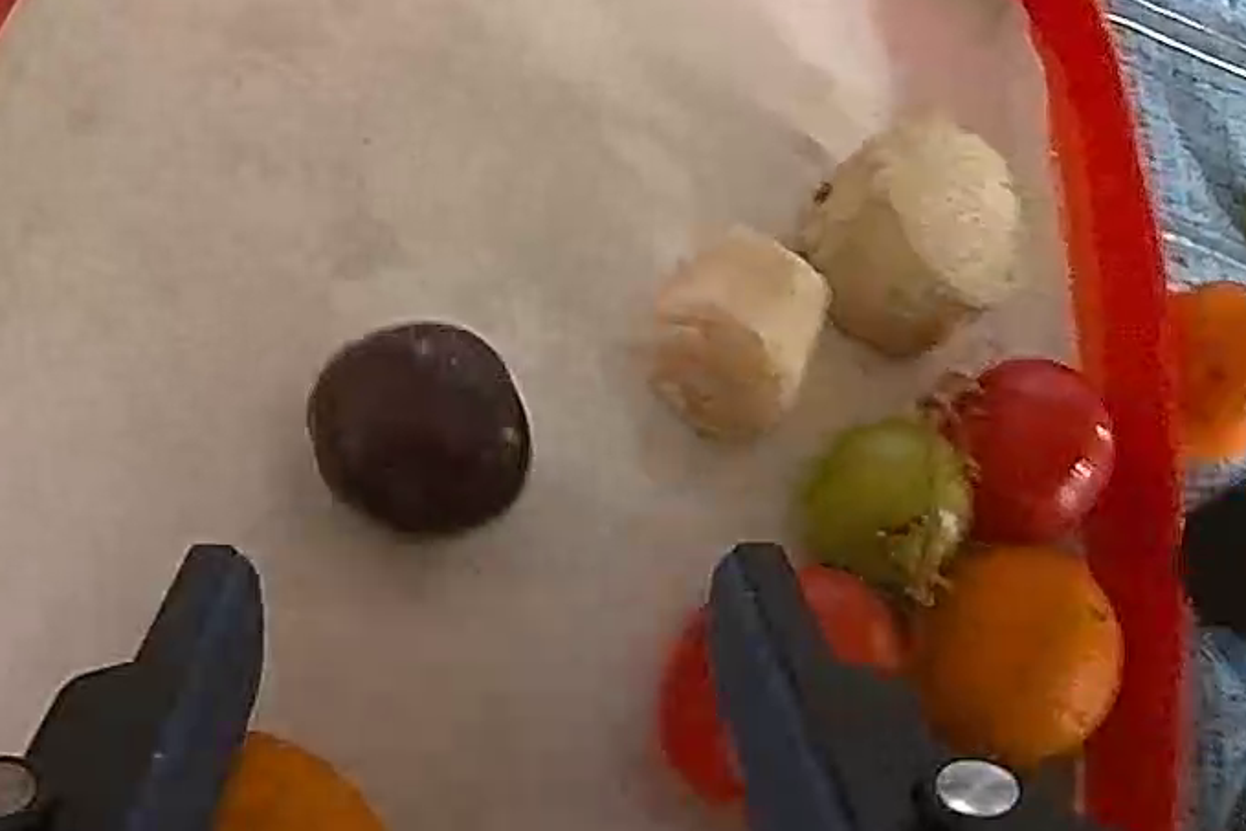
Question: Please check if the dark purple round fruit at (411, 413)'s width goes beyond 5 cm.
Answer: No

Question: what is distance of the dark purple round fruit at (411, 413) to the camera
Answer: The depth is 0.141 m.

